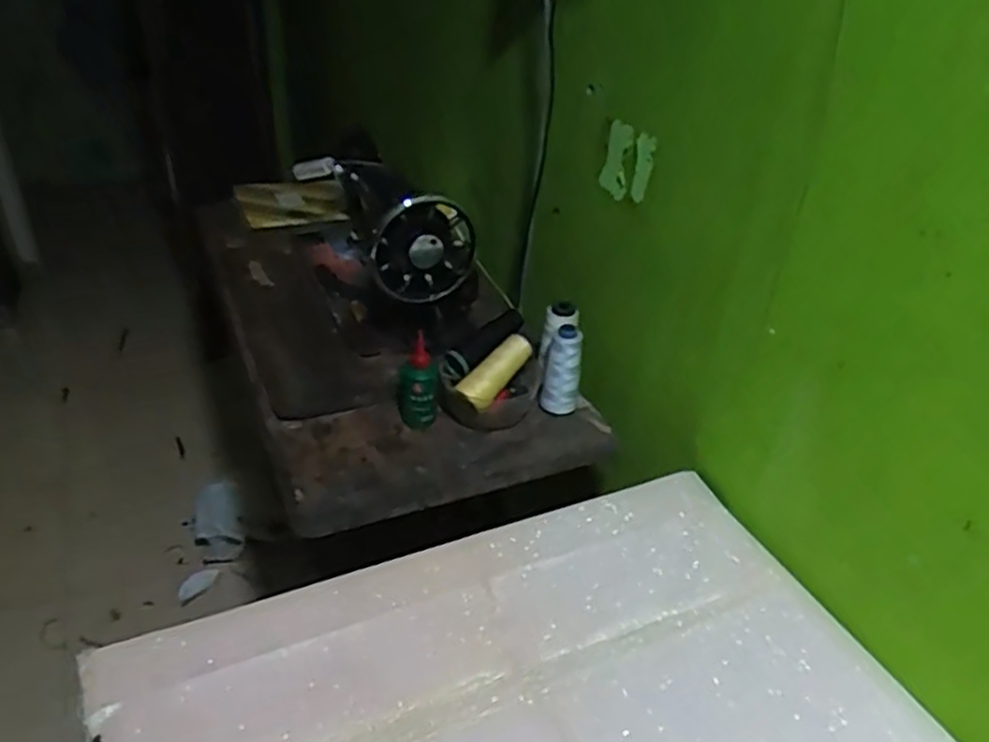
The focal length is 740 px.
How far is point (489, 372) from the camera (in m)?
0.871
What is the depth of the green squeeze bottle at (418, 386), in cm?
86.0
